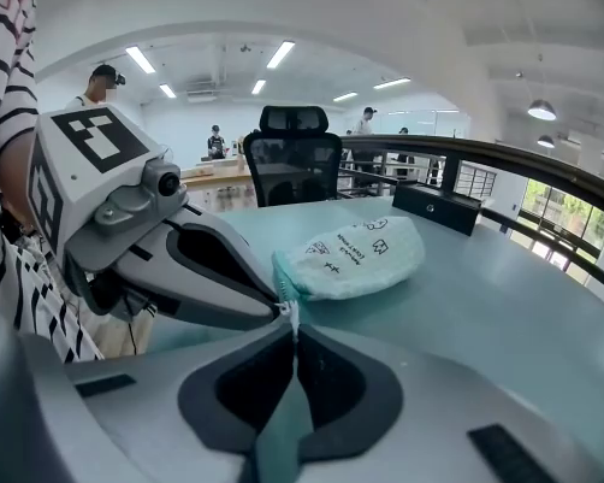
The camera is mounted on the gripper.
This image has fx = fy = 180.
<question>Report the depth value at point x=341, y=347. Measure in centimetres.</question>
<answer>7.7 centimetres</answer>
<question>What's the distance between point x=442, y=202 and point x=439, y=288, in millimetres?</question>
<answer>297 millimetres</answer>
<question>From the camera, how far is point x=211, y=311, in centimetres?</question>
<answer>9.9 centimetres</answer>
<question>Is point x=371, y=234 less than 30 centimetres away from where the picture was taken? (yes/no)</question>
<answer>yes</answer>
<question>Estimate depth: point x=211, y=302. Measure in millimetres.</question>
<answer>98 millimetres</answer>
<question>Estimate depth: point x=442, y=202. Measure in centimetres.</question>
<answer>40.6 centimetres</answer>
